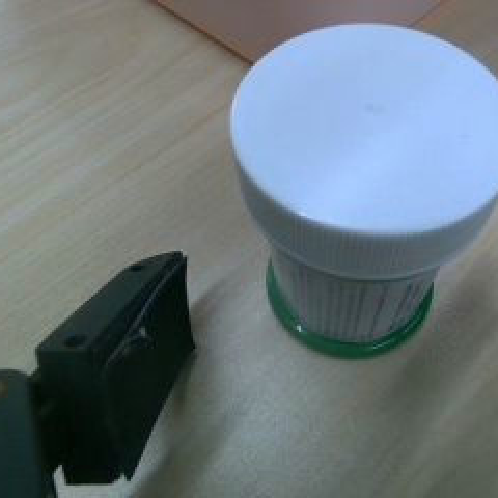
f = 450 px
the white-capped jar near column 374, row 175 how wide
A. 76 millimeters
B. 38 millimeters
B.
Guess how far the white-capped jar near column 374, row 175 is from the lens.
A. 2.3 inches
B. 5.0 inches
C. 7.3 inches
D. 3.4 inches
A.
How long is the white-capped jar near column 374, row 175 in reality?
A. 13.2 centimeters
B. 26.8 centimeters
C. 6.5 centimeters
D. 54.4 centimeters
C.
